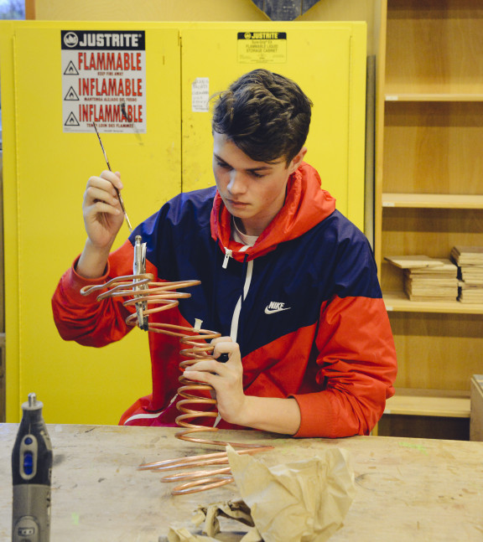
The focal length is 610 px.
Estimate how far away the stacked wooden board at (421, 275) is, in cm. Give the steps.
Opposite edges: (386, 260), (450, 261)
True span ≈ 31.0 cm
Apparent span = sqrt((450 - 386)^2 + (261 - 260)^2) = 64 px
Depth = focal length * true span / apparent span = 610 * 31.0 / 64 = 295.5 cm
